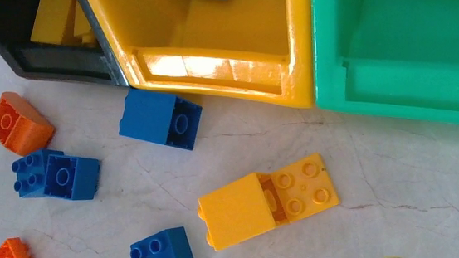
If objects in the photo were listed from top to bottom, which of the blue lego @ (157,118) or the blue brick @ (168,247) would come later?
Options: the blue lego | the blue brick
Answer:
the blue brick
To slide the blue lego @ (157,118) away from the centre of the photo, which side of it should I push, left or right?
Options: left | right
Answer:
right
